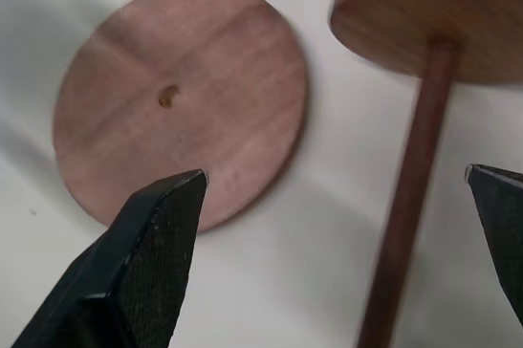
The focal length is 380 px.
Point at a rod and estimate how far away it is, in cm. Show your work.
Pixel: (409, 192)
Endpoints: (391, 205), (421, 212)
Span in the image = √((421 − 391)² + (212 − 205)²) = 31 px
Physical span ≈ 1.0 cm
Depth = focal length × physical span ÷ span in the image = 380 × 1.0 ÷ 31 = 12.3 cm
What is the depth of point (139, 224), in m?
0.067
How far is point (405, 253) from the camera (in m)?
0.128
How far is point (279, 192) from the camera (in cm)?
18.5
